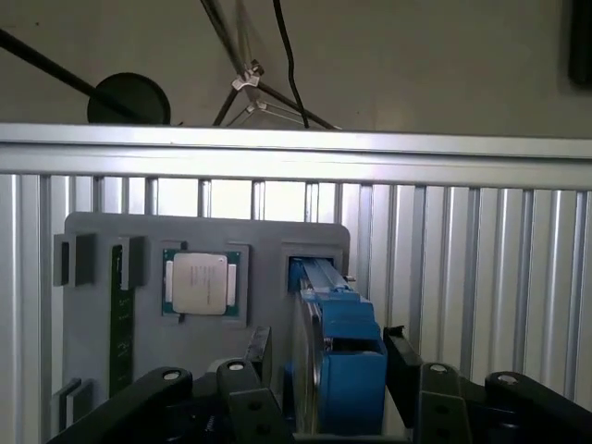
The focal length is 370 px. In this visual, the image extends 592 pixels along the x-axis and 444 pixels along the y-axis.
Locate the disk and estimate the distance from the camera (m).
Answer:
[343,339], 0.117 m

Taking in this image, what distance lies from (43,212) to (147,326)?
0.115 meters

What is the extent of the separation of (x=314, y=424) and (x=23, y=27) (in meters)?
1.380

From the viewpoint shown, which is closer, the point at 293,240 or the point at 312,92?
the point at 293,240

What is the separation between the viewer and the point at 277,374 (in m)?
0.263

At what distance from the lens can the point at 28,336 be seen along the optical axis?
268 millimetres

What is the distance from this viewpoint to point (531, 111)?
106.9 centimetres

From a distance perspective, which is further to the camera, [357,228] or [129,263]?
[357,228]

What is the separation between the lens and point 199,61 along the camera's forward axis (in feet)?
3.458

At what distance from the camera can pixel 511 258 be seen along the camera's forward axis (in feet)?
0.902

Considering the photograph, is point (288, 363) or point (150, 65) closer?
point (288, 363)

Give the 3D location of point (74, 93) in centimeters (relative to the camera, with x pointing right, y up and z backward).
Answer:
(-64.4, 38.9, -105.5)

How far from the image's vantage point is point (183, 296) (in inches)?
9.88

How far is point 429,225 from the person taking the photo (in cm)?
27.4

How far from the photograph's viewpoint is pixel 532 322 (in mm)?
276

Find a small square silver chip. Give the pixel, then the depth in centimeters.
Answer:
[205,282], 25.1 centimeters

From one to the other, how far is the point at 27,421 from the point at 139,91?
939 mm

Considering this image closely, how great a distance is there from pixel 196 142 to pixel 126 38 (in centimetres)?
101.1

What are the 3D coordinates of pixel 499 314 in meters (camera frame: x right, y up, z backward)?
(0.155, -0.066, -0.275)
